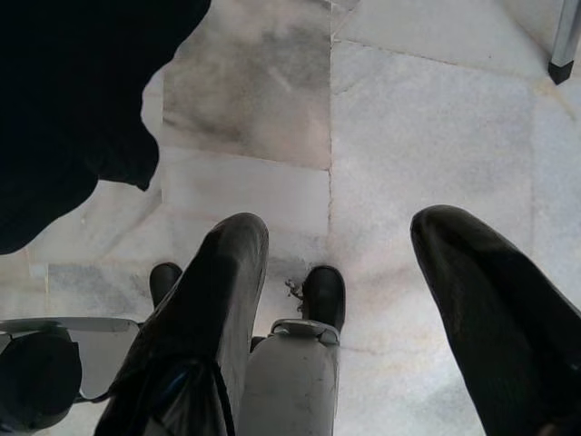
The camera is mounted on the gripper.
Question: Point [219, 37] — depth?
Answer: Around 25.7 inches.

Question: Distance, point [219, 37] to the marble floor seen at [427, 136]?
Answer: Around 15.9 inches.

Question: I want to know how far point [211, 37] is from the camera.
Answer: Around 25.8 inches.

Question: Measure how far point [315, 216] and point [211, 37] are from each other.
Answer: Around 14.6 inches.

Question: How far are point [425, 348] and point [462, 61] from each other?
Answer: Around 18.8 inches.

Question: How far from the camera would you say the marble floor seen at [427, 136] is?
Answer: Around 24.0 inches.

Question: Compute the depth of point [462, 61] in camera coordinates.
Answer: Around 23.7 inches.

Question: distance from camera to point [315, 216]?
Answer: Around 24.7 inches.

